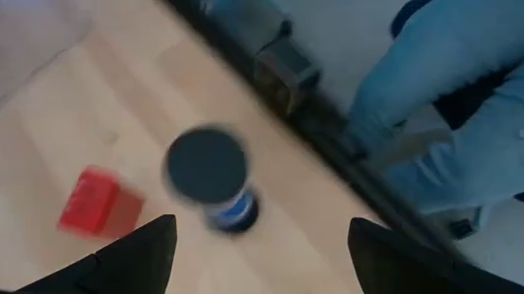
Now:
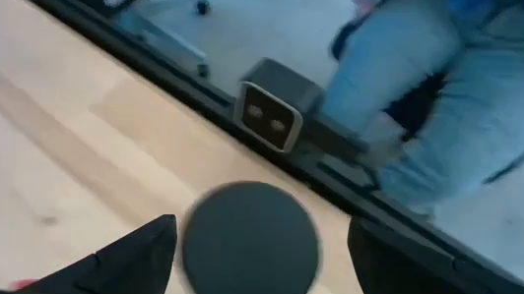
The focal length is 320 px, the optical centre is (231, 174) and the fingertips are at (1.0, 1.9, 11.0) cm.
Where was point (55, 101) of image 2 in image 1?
[129, 52]
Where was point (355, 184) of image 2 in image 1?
[345, 151]
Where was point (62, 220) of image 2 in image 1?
[120, 141]
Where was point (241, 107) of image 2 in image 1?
[258, 75]
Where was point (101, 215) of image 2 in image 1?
[145, 141]
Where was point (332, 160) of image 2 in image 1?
[329, 130]
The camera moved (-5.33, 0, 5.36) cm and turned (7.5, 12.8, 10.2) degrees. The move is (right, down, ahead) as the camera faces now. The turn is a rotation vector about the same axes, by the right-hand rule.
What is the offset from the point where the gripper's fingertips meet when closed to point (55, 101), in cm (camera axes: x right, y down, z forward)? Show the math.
Match in image 1: (129, 52)
Lens distortion: small
With the camera's turn undone = (129, 52) rotated by (-7.5, -12.8, -10.2) degrees = (30, 115)
Parallax in x = 30 - 55 = -25 px
Pixels from centre = 30 - 231 = -201 px
Depth = (focal length × move right - pixels from centre × move ahead) / parallax = (320 × (-5.33) - (-201) × 5.36) / (-25) = (-1705.6 - (-1077.36)) / (-25) = -628.24 / (-25) = 25.1 cm
Right of the camera = (x - centre x) × depth / focal length = (55 - 231) × 25.1 / 320 = -13.8 cm
Down from the camera = (y - centre y) × depth / focal length = (101 - 174) × 25.1 / 320 = -5.7 cm
Offset = (right, down, depth) - fingertips = (-13.8, -5.7, 25.1) - (1.0, 1.9, 11.0) = (-14.8, -7.6, 14.1) cm
Would the fingertips close on that exact spot? no
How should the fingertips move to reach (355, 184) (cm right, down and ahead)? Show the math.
Match in image 1: (345, 151)
Lens distortion: small
With the camera's turn undone = (345, 151) rotated by (-7.5, -12.8, -10.2) degrees = (267, 180)
Parallax in x = 267 - 355 = -88 px
Pixels from centre = 267 - 231 = 36 px
Depth = (focal length × move right - pixels from centre × move ahead) / parallax = (320 × (-5.33) - 36 × 5.36) / (-88) = (-1705.6 - 192.96) / (-88) = -1898.56 / (-88) = 21.6 cm
Right of the camera = (x - centre x) × depth / focal length = (355 - 231) × 21.6 / 320 = 8.4 cm
Down from the camera = (y - centre y) × depth / focal length = (184 - 174) × 21.6 / 320 = 0.7 cm
Offset = (right, down, depth) - fingertips = (8.4, 0.7, 21.6) - (1.0, 1.9, 11.0) = (7.4, -1.2, 10.6) cm
Would the fingertips close on that exact spot? no
